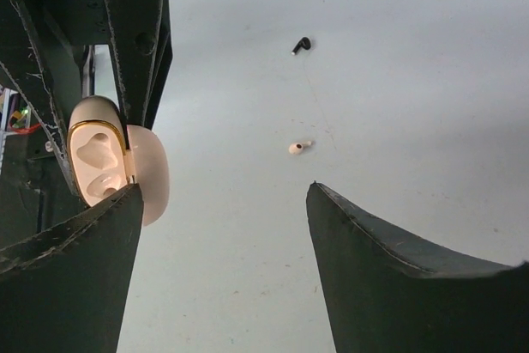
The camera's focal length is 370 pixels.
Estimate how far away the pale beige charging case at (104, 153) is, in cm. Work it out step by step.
Physical size ~ 4.3 cm
Edge pixels: (68, 141), (168, 176)
Apparent size = sqrt((168 - 68)**2 + (176 - 141)**2) = 106 px
Distance from the camera = focal length * physical size / apparent size = 370 * 4.3 / 106 = 15.0 cm
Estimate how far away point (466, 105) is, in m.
0.476
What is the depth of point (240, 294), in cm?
39.9
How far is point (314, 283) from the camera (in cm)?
39.8
